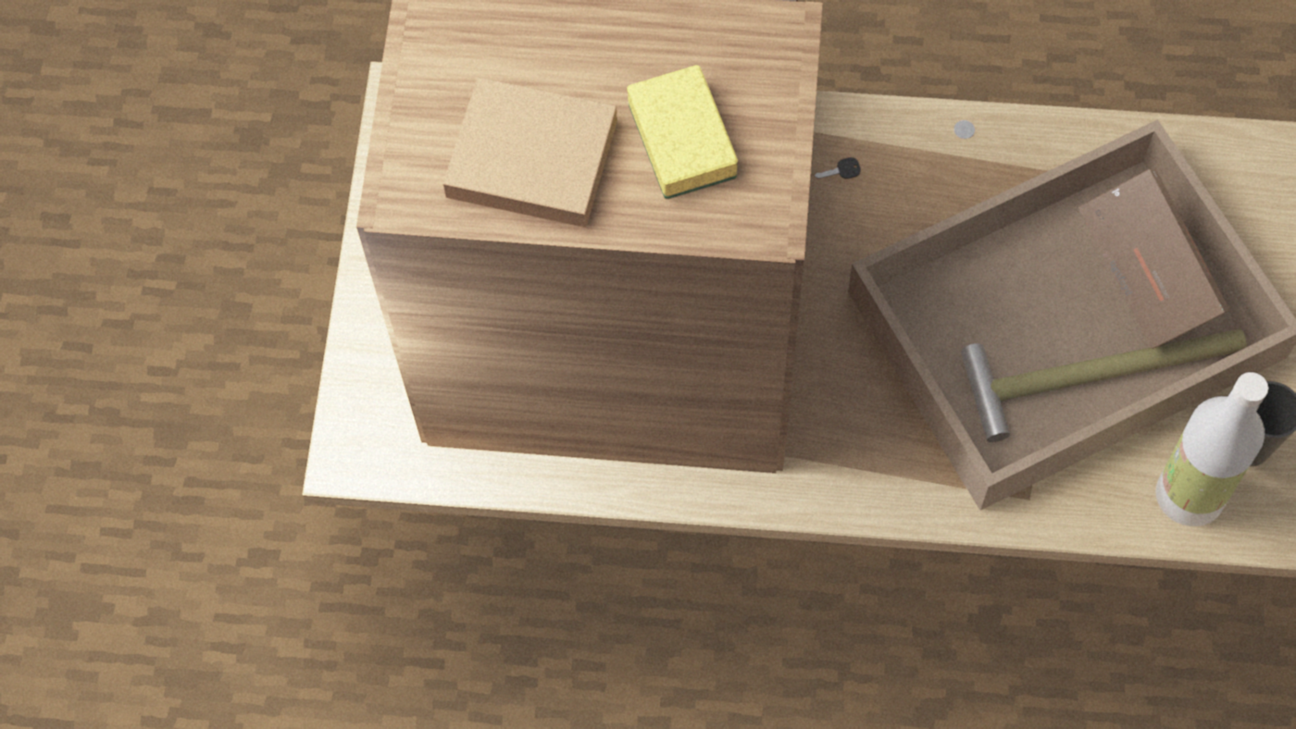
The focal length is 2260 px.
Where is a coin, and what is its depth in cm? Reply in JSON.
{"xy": [964, 129], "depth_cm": 267.6}
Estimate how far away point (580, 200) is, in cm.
202.1
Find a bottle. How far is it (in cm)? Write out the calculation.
Location: (1213, 454)
Edge pixels: (1185, 430), (1248, 465)
Apparent span = √((1248 − 1185)² + (465 − 430)²) = 72 px
Actual span ≈ 7.3 cm
Distance from the camera = focal length × actual span ÷ apparent span = 2260 × 7.3 ÷ 72 = 229.1 cm
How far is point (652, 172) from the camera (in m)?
2.063
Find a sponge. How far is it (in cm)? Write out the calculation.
Location: (682, 132)
Edge pixels: (661, 76), (704, 187)
Apparent span = √((704 − 661)² + (187 − 76)²) = 119 px
Actual span ≈ 11.3 cm
Distance from the camera = focal length × actual span ÷ apparent span = 2260 × 11.3 ÷ 119 = 214.6 cm
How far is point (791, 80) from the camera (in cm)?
209.9
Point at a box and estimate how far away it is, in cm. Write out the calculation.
Location: (1153, 258)
Edge pixels: (1116, 187), (1190, 329)
Apparent span = √((1190 − 1116)² + (329 − 187)²) = 160 px
Actual span ≈ 17.7 cm
Distance from the camera = focal length × actual span ÷ apparent span = 2260 × 17.7 ÷ 160 = 250.0 cm
